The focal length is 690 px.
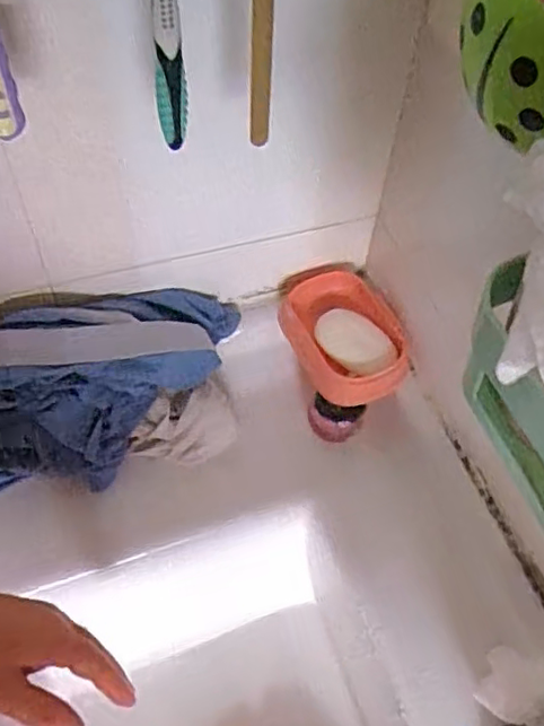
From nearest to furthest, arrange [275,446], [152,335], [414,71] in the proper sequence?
1. [414,71]
2. [152,335]
3. [275,446]

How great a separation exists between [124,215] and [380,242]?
237 millimetres

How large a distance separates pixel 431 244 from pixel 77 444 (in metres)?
0.361

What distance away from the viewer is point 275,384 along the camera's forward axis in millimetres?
638

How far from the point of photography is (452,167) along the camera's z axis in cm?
57.6

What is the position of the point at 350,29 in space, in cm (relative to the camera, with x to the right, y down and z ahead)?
(5.5, -23.1, 47.0)

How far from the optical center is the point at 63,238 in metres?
0.539

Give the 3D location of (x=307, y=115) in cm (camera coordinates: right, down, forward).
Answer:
(2.8, -19.6, 53.8)

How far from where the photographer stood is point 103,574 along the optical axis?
0.578m

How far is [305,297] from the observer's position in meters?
0.641

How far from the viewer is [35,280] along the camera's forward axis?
0.551 m

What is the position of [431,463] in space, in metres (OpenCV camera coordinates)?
(0.136, 0.085, 0.586)

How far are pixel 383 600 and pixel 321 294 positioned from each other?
0.894 feet

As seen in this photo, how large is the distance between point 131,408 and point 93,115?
23.1cm

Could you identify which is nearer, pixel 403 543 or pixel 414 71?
pixel 414 71

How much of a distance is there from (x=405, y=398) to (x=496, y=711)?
9.63 inches

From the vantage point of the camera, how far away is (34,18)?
0.385m

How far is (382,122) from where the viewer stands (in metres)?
0.548

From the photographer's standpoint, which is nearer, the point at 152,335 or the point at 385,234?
the point at 152,335

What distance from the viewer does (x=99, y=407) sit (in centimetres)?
56.4

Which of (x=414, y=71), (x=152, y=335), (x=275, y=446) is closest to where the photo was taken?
(x=414, y=71)

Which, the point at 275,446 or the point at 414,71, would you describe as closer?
the point at 414,71

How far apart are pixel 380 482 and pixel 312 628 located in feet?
0.524
